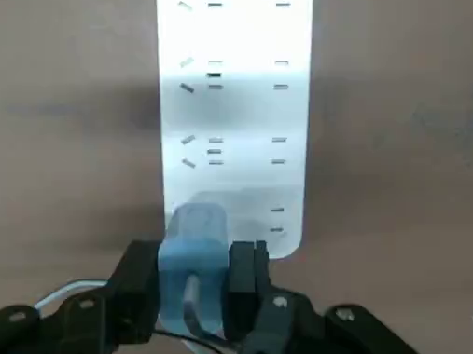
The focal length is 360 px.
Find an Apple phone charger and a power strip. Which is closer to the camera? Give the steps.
Apple phone charger: at (194, 234), depth ≈ 13.1 cm
Power strip: at (236, 86), depth ≈ 19.3 cm
Depths: 13.1 < 19.3
Closer: Apple phone charger
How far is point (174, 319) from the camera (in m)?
0.13
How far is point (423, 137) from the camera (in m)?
0.22
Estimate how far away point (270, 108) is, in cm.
19.7
